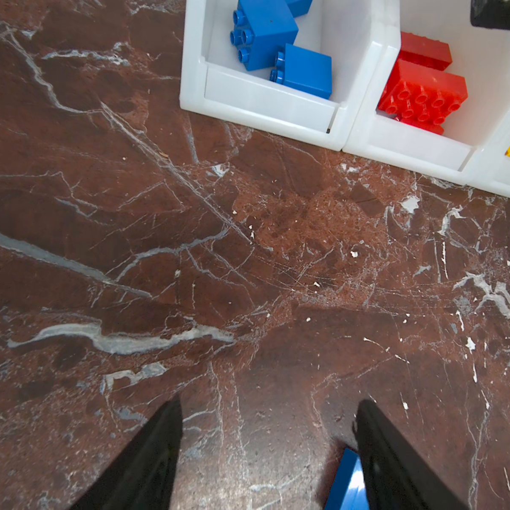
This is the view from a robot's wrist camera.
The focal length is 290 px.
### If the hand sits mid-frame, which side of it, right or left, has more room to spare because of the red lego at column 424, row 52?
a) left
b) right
a)

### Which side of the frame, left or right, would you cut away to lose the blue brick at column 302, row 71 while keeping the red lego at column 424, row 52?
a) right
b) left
b)

